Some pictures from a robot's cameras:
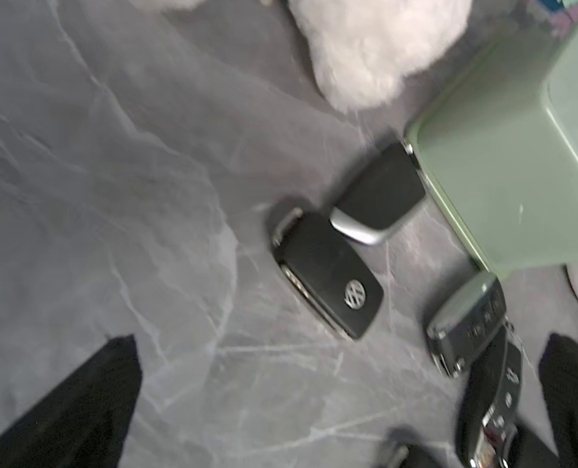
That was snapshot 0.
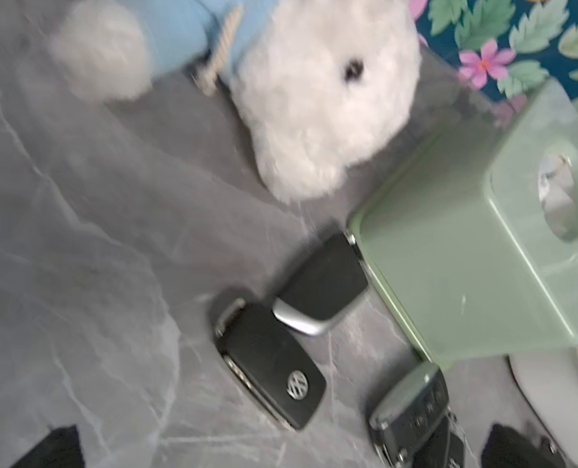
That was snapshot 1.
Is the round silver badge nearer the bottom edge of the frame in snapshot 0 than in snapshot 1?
No
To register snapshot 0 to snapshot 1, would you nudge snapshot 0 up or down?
Down
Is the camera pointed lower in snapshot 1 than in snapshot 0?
No
